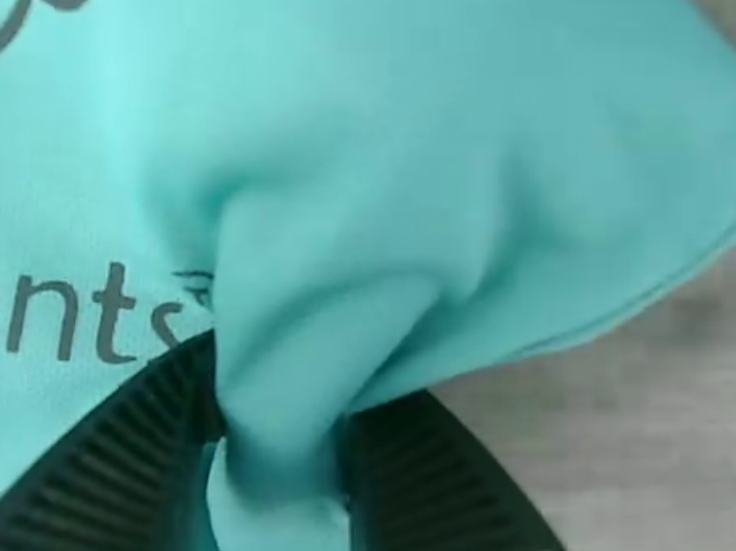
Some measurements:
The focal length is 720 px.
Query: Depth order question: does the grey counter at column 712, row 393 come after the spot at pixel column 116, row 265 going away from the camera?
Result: Yes.
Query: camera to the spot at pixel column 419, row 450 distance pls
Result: The spot at pixel column 419, row 450 sits about 10.3 centimeters away.
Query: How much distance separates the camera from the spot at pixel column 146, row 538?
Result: Maybe 8.6 centimeters.
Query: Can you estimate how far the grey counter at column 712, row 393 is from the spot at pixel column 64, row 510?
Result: 12.9 centimeters or so.
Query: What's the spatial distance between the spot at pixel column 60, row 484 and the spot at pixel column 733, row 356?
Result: That's roughly 13.0 centimeters.
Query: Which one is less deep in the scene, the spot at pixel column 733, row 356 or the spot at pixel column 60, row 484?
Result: The spot at pixel column 60, row 484.
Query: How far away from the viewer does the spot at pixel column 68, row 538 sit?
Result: It's 8.2 centimeters away.
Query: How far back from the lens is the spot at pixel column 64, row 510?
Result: Looks like 8.5 centimeters.
